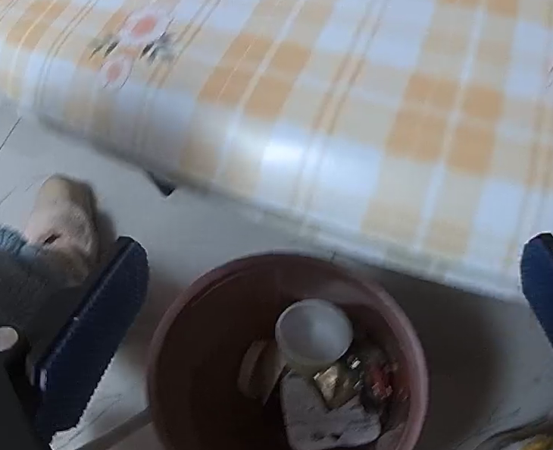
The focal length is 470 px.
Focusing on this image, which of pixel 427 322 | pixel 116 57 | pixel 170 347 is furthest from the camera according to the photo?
pixel 427 322

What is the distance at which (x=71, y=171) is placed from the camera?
881 mm

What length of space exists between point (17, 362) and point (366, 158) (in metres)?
0.175

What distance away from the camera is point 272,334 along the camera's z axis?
2.046 ft

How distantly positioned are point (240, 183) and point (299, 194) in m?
0.032

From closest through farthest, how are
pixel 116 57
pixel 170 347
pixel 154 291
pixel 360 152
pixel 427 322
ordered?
pixel 360 152 < pixel 116 57 < pixel 170 347 < pixel 427 322 < pixel 154 291

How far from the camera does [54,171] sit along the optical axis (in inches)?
35.03

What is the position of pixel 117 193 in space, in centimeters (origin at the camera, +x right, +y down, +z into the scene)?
(-29.7, -4.8, 83.7)

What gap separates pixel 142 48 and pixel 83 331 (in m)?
0.229

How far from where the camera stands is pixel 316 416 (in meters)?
0.540

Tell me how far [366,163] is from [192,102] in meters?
0.101

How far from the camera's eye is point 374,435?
517 millimetres

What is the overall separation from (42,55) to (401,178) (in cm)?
26.4

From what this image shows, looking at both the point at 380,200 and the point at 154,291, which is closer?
the point at 380,200

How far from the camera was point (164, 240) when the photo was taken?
78.2cm

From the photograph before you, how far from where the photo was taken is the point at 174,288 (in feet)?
2.457

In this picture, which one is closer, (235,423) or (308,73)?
(308,73)

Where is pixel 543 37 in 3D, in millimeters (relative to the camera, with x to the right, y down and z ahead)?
(146, -97, 210)

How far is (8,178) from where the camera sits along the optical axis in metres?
0.918

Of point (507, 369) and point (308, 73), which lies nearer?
point (308, 73)

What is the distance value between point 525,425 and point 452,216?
1.733 feet

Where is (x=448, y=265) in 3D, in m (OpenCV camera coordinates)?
(0.077, 0.021, 0.204)

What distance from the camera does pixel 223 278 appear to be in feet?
1.494
